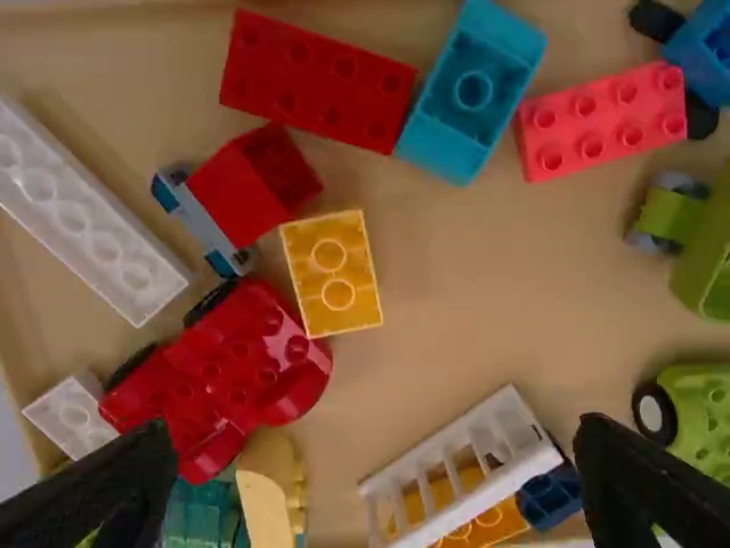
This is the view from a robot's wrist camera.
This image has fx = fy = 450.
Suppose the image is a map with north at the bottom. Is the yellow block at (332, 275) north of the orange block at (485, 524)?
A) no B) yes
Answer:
A)
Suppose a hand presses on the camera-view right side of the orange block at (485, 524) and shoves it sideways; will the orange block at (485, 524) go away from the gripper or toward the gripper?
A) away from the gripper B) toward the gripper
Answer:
B)
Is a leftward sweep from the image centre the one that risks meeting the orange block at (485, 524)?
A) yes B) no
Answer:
B)
